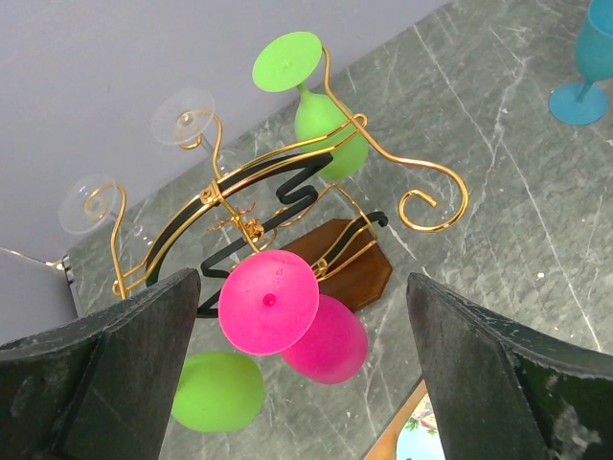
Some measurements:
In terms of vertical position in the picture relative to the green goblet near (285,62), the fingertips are further down.
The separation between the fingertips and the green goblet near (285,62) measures 28.8 centimeters.
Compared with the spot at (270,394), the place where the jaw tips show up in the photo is higher.
